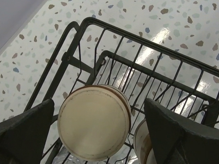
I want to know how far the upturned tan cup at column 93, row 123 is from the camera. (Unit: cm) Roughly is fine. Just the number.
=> 14
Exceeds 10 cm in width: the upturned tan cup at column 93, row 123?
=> no
